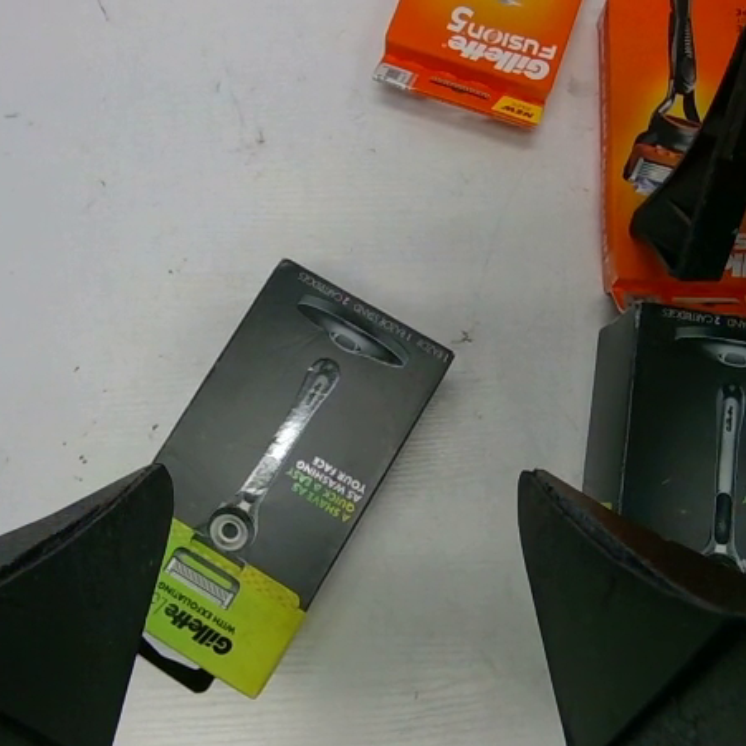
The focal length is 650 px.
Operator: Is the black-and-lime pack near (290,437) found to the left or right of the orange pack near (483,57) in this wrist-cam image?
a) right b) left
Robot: b) left
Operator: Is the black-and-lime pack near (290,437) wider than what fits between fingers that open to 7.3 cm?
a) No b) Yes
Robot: b) Yes
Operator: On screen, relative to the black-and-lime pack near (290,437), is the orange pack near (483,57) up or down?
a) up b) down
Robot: a) up
